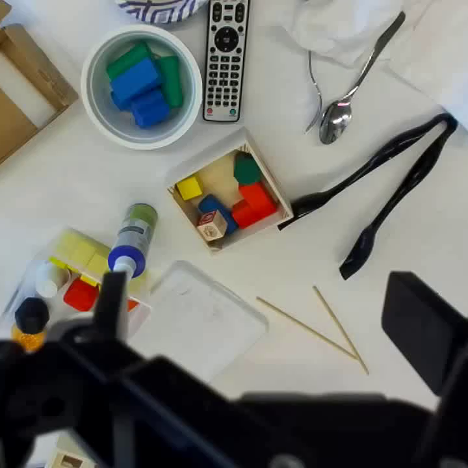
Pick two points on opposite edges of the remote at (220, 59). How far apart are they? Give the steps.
Real size ≈ 4.9 cm
Opposite edges: (206, 58), (243, 62)
Apparent size = √((243 − 206)² + (62 − 58)²) = 37 px
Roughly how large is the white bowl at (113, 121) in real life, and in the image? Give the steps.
Real size ≈ 15.5 cm
Opposite edges: (104, 38), (179, 137)
Apparent size = √((179 − 104)² + (137 − 38)²) = 124 px
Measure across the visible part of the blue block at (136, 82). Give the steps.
Real size ≈ 6.3 cm
Opposite edges: (116, 96), (156, 69)
Apparent size = √((156 − 116)² + (96 − 69)²) = 48 px
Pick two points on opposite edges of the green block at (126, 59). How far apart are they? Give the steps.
Real size ≈ 6.2 cm
Opposite edges: (107, 71), (148, 47)
Apparent size = √((148 − 107)² + (71 − 47)²) = 48 px
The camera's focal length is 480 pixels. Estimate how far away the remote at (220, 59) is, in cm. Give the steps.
Distance = focal length × real size / apparent size = 480 × 4.9 / 37 = 63.6 cm
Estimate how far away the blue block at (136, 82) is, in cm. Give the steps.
Distance = focal length × real size / apparent size = 480 × 6.3 / 48 = 63.0 cm
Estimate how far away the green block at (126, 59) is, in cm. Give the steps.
Distance = focal length × real size / apparent size = 480 × 6.2 / 48 = 62.0 cm
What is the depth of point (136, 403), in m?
0.088
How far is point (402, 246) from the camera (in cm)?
74.7
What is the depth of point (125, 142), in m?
0.661
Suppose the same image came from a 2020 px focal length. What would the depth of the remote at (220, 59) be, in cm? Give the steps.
Distance = focal length × real size / apparent size = 2020 × 4.9 / 37 = 267.5 cm
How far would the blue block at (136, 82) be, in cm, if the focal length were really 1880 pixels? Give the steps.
Distance = focal length × real size / apparent size = 1880 × 6.3 / 48 = 246.8 cm
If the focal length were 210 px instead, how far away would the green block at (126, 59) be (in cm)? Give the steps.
Distance = focal length × real size / apparent size = 210 × 6.2 / 48 = 27.1 cm
